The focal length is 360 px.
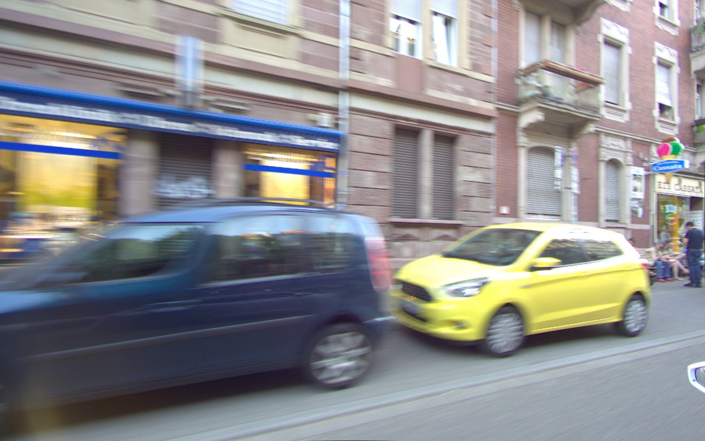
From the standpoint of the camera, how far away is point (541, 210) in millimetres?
10458

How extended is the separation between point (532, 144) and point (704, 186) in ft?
31.8

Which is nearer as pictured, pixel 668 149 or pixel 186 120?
pixel 186 120

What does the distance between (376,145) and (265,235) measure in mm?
4054

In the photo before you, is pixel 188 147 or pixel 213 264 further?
pixel 188 147

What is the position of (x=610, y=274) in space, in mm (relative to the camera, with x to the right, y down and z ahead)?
(3511, 676, 4977)

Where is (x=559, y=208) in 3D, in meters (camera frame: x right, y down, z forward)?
(6.06, -0.42, 10.75)

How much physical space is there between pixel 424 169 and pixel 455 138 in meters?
1.22

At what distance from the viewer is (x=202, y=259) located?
281 cm

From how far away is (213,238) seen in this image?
3.00 meters

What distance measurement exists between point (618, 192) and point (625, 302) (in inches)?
336

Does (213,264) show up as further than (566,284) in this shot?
No

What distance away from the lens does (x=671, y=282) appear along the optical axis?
10188 millimetres

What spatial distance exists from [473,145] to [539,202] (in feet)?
10.4

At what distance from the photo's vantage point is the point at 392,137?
8.13 m

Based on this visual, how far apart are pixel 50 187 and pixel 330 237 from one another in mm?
4988

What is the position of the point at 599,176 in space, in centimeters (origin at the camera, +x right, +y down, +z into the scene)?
(776, -142, 1148)

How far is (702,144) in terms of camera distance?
43.9 ft

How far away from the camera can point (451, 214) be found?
878 cm

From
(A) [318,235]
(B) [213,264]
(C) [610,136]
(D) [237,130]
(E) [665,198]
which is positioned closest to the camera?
(B) [213,264]

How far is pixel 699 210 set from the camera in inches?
559

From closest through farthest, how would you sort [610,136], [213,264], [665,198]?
[213,264] → [610,136] → [665,198]

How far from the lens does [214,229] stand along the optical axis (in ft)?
10.1
